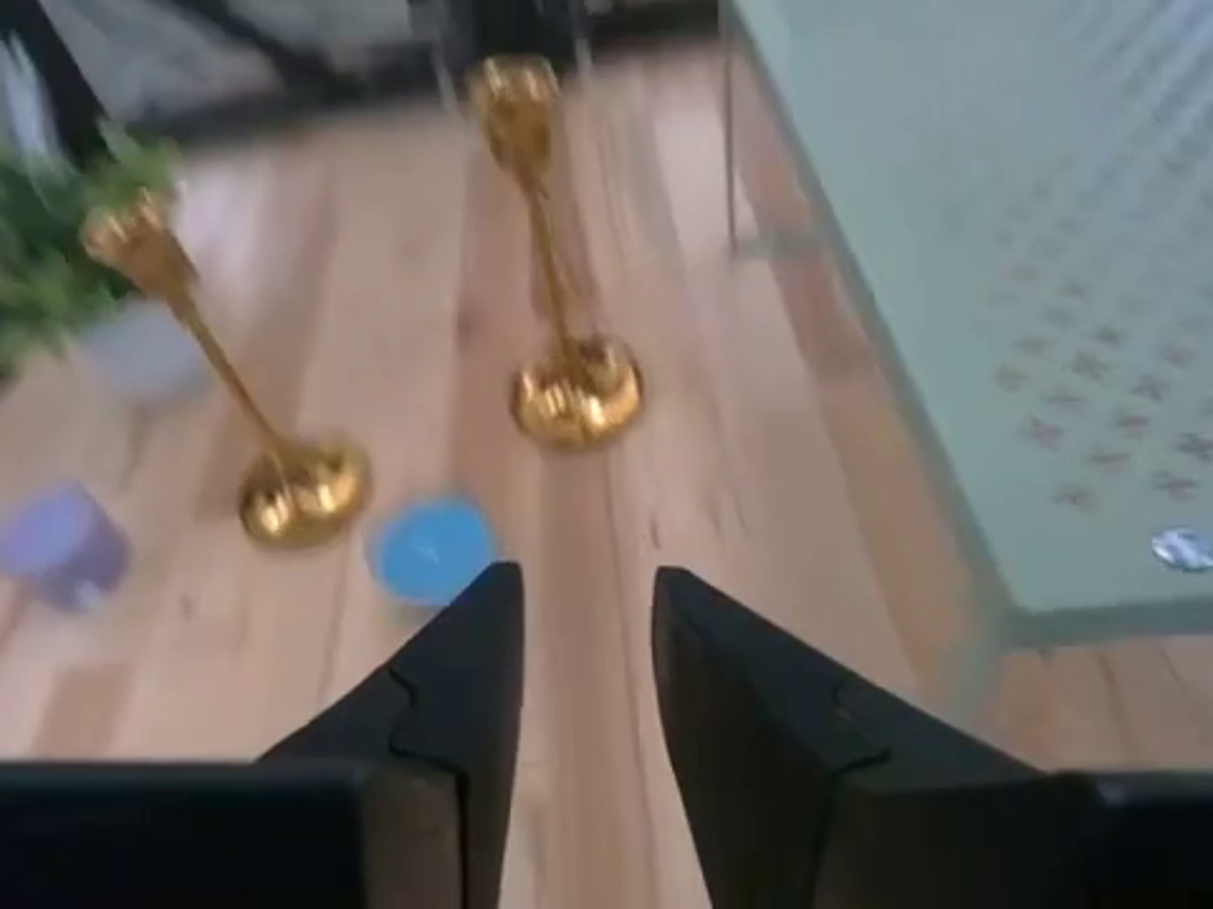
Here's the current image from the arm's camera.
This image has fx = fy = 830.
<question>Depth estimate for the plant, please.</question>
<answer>~36.8 cm</answer>
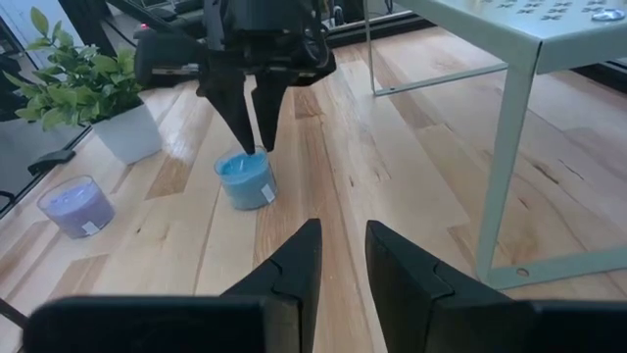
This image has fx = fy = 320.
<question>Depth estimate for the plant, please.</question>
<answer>~35.1 cm</answer>
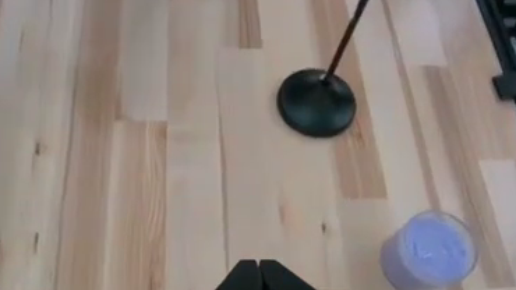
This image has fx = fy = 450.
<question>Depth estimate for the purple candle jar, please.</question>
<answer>~31.0 cm</answer>
